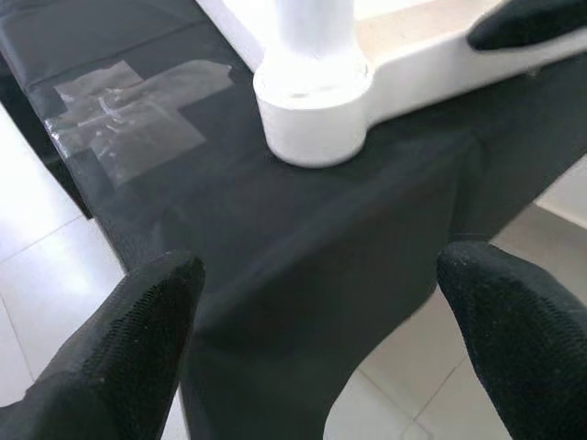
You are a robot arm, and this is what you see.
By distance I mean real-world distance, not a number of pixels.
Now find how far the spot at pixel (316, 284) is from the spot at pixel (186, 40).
approximately 11.1 inches
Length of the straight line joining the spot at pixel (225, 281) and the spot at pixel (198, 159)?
approximately 4.0 inches
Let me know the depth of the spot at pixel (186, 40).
approximately 14.0 inches
